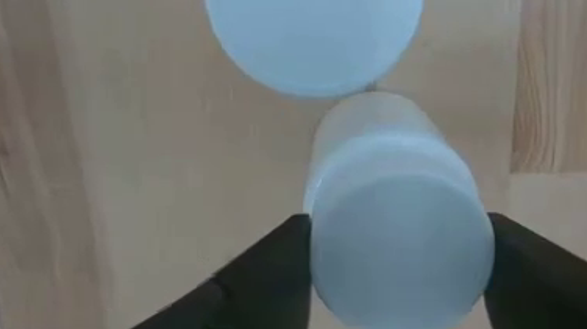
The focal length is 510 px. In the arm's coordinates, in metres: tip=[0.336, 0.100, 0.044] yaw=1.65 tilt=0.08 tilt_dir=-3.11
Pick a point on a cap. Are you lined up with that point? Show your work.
Cap: at (333, 259)
Spot straight below the gripper: (395, 235)
Gap right in the image: about -0.014 m
Gap up in the image: about 0.003 m
Image right, in the arm's axes = (cos(yaw), sin(yaw)) = (cos(1.65), sin(1.65)) = (-0.079, 0.997)
Image up, in the arm's axes = (-sin(yaw), cos(yaw)) = (-0.997, -0.079)
Move = gap right * image right + gap up * image up = -0.014 * (-0.079, 0.997) + 0.003 * (-0.997, -0.079) = (-0.002, -0.014) m
New position = tip + move = (0.336, 0.100) + (-0.002, -0.014) = (0.334, 0.086) m
Length of the move = sqrt((-0.002)^2 + (-0.014)^2) = 0.014 m
Lined up (within 0.02 m)? 0.014 < 0.02, so yes
